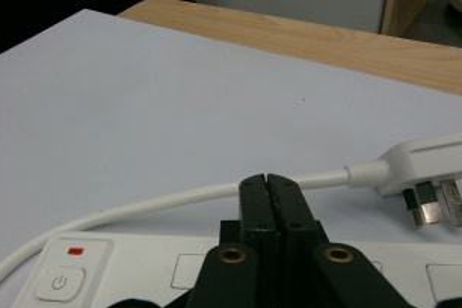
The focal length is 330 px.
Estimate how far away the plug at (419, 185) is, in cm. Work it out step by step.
Real span ~ 3.4 cm
Edge pixels: (412, 140), (425, 222)
Apparent span = sqrt((425 - 412)**2 + (222 - 140)**2) = 83 px
Depth = focal length * real span / apparent span = 330 * 3.4 / 83 = 13.5 cm
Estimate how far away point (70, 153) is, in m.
0.21
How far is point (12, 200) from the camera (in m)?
0.19
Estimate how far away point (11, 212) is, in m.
0.19
